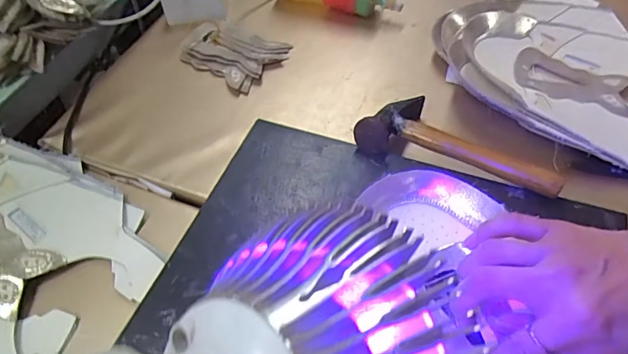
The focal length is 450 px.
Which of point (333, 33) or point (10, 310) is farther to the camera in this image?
point (333, 33)

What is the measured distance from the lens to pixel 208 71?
47.7 centimetres

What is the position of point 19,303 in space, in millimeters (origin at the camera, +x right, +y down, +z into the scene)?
(-219, 94, 332)

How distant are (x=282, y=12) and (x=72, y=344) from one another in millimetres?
415

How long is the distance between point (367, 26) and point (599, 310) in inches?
15.29

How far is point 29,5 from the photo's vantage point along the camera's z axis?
0.439 metres

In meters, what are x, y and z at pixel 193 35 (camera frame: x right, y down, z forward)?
(-0.136, -0.159, 0.502)

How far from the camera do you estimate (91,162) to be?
1.358ft

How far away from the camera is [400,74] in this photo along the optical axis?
18.68 inches

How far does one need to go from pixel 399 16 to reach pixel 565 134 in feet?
0.770

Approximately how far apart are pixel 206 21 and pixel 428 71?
0.856 feet

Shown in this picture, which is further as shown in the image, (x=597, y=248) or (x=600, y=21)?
(x=600, y=21)

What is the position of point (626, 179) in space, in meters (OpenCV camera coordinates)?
(0.266, 0.002, 0.380)

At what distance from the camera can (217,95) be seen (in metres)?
0.457

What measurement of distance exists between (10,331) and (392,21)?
1.538 ft

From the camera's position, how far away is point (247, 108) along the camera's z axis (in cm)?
45.0

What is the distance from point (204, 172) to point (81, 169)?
0.111 metres

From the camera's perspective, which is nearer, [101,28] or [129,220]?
[129,220]

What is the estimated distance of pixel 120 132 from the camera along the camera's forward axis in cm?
42.9

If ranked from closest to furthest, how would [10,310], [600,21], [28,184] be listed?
[10,310]
[28,184]
[600,21]

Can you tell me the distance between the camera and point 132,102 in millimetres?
448

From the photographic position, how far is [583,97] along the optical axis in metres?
0.421

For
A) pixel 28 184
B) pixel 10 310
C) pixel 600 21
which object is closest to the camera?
pixel 10 310
